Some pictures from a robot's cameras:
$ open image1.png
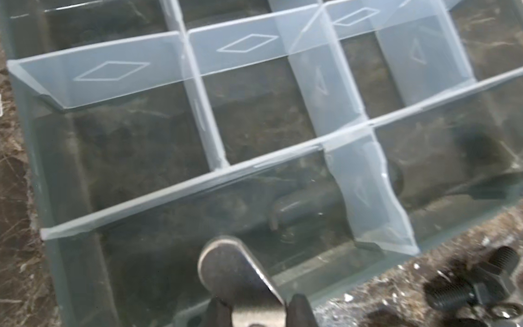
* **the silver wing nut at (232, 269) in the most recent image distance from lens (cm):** 9.0
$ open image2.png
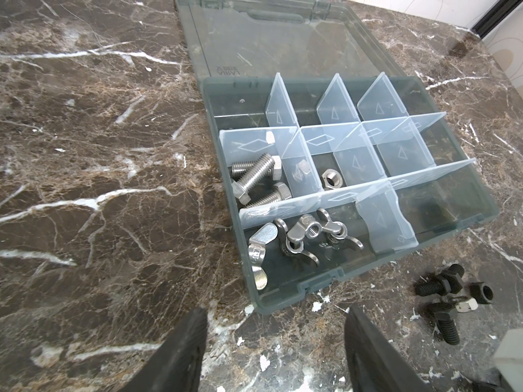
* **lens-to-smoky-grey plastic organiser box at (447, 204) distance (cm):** 28.3
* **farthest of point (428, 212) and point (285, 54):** point (285, 54)
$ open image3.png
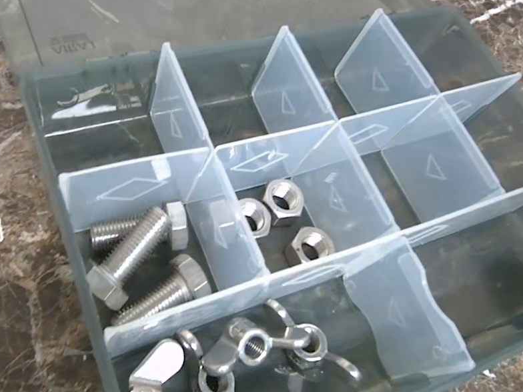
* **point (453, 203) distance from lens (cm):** 29.3
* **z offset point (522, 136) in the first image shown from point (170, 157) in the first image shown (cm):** 4.3
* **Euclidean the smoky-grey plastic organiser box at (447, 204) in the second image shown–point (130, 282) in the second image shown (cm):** 37.3
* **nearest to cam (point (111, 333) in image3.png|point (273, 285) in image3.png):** point (111, 333) in image3.png
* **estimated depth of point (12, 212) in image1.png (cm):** 16.5
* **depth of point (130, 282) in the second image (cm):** 18.1
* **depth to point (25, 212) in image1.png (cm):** 16.6
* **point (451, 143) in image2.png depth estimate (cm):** 26.8
